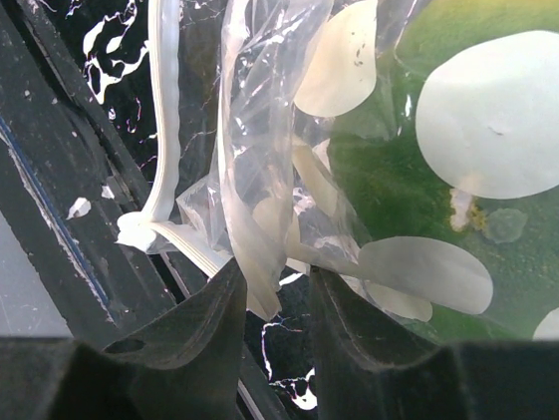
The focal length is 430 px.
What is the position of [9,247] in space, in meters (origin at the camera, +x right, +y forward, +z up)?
(-0.229, 0.364, -0.032)

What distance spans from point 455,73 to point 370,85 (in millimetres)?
20

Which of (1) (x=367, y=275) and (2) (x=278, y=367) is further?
(2) (x=278, y=367)

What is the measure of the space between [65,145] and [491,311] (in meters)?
0.30

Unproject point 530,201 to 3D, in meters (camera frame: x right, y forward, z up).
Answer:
(0.058, 0.099, 0.002)

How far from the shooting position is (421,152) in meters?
0.10

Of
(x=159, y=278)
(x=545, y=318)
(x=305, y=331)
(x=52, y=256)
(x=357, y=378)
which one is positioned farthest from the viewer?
(x=52, y=256)

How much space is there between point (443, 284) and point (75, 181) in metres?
0.28

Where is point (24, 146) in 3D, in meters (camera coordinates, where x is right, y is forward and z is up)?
(-0.194, 0.326, 0.048)

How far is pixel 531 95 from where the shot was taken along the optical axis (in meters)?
0.09

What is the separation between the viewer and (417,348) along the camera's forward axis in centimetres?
7.5

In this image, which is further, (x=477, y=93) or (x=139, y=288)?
(x=139, y=288)

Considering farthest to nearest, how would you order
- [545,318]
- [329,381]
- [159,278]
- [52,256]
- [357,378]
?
[52,256], [159,278], [545,318], [329,381], [357,378]

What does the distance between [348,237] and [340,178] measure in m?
0.02

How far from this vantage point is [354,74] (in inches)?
4.22

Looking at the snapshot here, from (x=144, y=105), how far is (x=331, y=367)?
223 millimetres

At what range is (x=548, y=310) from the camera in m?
0.11

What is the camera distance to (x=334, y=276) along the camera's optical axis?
0.12 m

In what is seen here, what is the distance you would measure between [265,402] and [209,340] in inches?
8.84

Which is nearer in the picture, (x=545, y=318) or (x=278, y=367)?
(x=545, y=318)

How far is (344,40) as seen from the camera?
106 mm

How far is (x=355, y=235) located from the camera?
125mm

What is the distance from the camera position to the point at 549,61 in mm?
88
